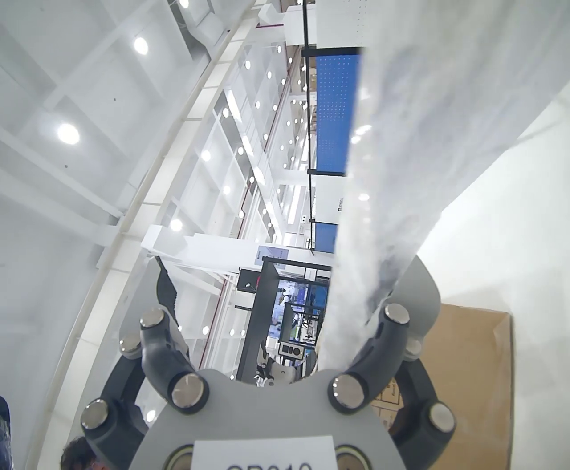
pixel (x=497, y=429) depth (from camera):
15.6 centimeters
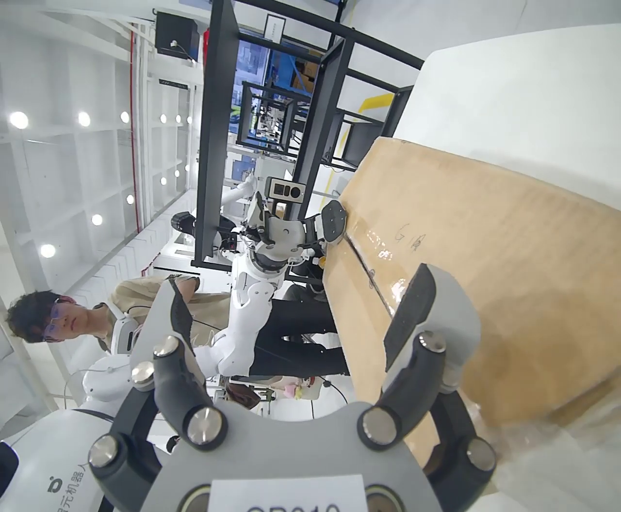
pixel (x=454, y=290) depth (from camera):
8.1 centimeters
